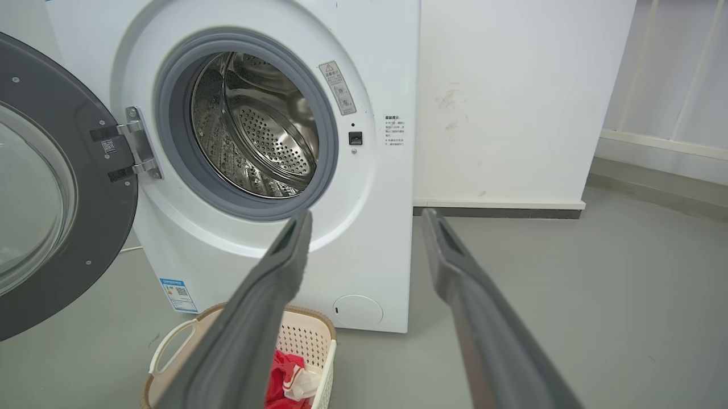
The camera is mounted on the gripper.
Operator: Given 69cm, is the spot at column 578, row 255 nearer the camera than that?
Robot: no
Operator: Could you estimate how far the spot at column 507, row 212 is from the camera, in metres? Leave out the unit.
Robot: 1.112
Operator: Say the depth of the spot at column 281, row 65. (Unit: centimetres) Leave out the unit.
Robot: 42.5
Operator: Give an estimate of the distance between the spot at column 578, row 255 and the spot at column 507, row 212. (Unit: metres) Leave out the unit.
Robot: 0.284
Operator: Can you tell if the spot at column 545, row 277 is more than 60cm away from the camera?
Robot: yes
